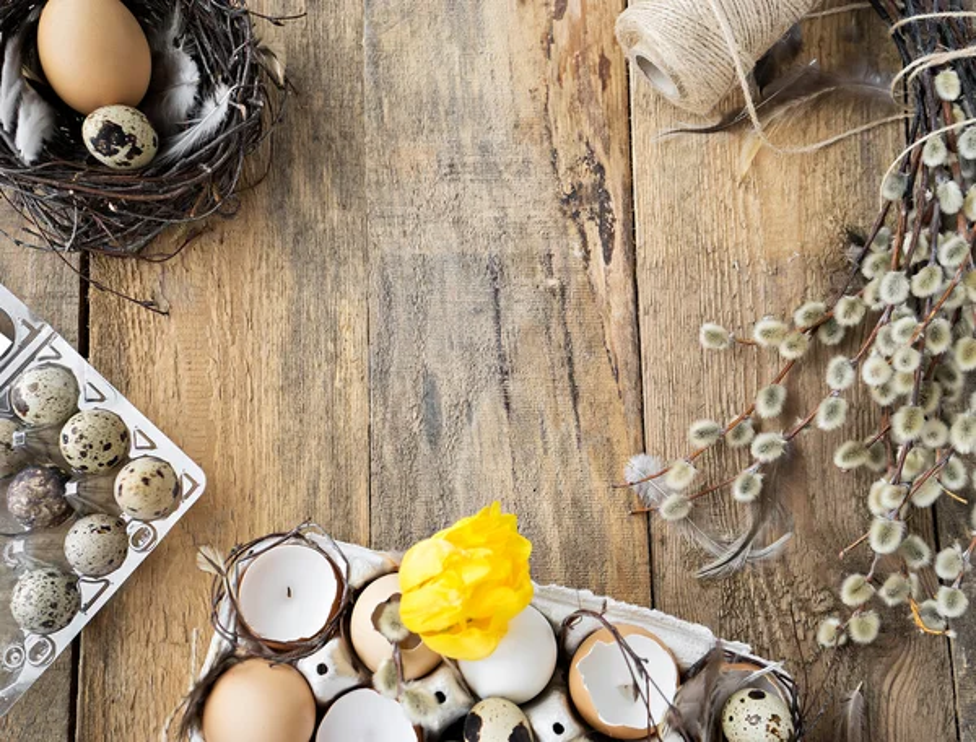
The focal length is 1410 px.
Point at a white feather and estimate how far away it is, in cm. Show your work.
Pixel: (200, 126)
Endpoints: (166, 163), (233, 88)
Size in the image = √((233 - 166)² + (163 - 88)²) = 101 px
Real size ≈ 4.6 cm
Depth = focal length × real size / size in the image = 1410 × 4.6 / 101 = 64.2 cm
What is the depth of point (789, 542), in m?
0.67
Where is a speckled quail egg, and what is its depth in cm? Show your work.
Pixel: (121, 137)
Endpoints: (83, 124), (155, 150)
Size in the image = √((155 - 83)² + (150 - 124)²) = 77 px
Real size ≈ 3.4 cm
Depth = focal length × real size / size in the image = 1410 × 3.4 / 77 = 62.3 cm
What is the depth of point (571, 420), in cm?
67.5
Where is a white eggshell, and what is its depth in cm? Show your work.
Pixel: (516, 661)
Endpoints: (479, 695), (552, 628)
Size in the image = √((552 - 479)² + (695 - 628)²) = 99 px
Real size ≈ 4.0 cm
Depth = focal length × real size / size in the image = 1410 × 4.0 / 99 = 57.0 cm
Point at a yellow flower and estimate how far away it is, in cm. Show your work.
Pixel: (467, 584)
Endpoints: (430, 646), (509, 515)
Size in the image = √((509 - 430)² + (646 - 515)²) = 153 px
Real size ≈ 5.9 cm
Depth = focal length × real size / size in the image = 1410 × 5.9 / 153 = 54.4 cm
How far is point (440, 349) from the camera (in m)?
0.68
